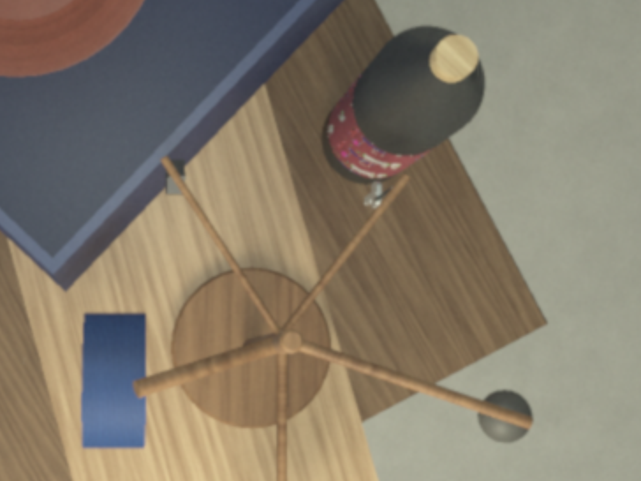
Guess how far the bottle at (404, 104) is from the lens.
=> 926 mm or so.
Estimate the camera's range to the ball at (499, 425).
=> 917 mm from the camera.
Could you estimate how far the spot at pixel (384, 448) is from the camera?
=> The depth is 1995 mm.
Please tell me the depth of the spot at pixel (111, 76) as seen from the camera.
=> It's about 1143 mm away.
depth from camera for the spot at pixel (444, 18)
=> 2087 mm from the camera.
